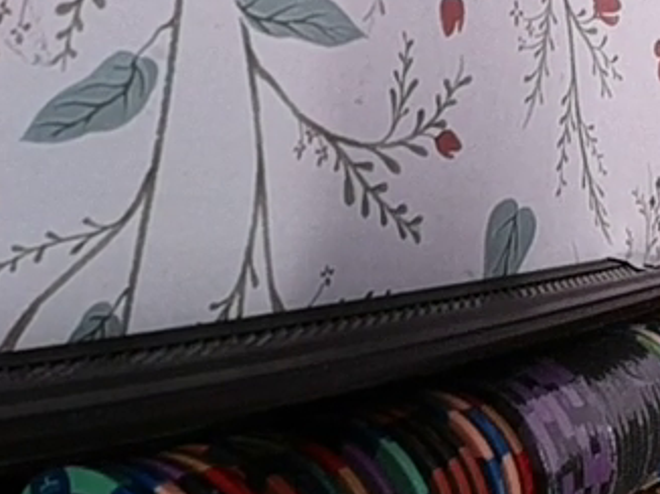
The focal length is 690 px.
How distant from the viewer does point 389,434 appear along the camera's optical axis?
0.09 meters

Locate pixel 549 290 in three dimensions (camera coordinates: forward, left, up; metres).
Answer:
(0.136, -0.045, -0.008)

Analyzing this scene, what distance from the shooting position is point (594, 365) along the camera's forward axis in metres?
0.12

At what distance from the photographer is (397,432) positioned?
0.09 metres

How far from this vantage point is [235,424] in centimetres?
8.6

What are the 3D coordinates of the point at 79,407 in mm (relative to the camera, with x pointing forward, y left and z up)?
(74, 29, -19)

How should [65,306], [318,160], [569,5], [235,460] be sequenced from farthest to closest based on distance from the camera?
1. [569,5]
2. [318,160]
3. [65,306]
4. [235,460]

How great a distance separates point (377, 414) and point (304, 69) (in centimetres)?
6.1

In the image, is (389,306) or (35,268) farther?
(389,306)

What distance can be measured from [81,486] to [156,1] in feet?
0.24

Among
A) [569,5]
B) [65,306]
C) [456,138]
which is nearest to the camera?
[65,306]

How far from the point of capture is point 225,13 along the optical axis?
0.11 metres

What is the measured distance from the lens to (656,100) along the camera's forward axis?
0.20 meters

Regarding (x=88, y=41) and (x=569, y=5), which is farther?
(x=569, y=5)

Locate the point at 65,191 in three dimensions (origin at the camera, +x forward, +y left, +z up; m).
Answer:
(0.098, 0.039, 0.009)

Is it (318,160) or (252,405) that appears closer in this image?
(252,405)

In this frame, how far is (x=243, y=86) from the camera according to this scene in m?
0.11

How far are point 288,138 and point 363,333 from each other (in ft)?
0.12

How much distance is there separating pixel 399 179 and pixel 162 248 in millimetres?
51

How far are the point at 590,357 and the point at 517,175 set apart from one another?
0.05 metres

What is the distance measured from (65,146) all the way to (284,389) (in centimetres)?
4.8

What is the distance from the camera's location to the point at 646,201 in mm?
198

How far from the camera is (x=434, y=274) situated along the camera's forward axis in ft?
0.48
